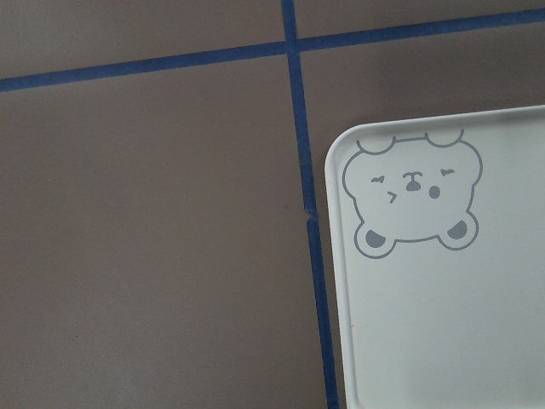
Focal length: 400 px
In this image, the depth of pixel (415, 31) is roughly 311mm.
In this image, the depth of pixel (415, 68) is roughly 315mm.
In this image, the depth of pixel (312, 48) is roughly 314mm.
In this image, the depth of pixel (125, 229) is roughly 334mm.
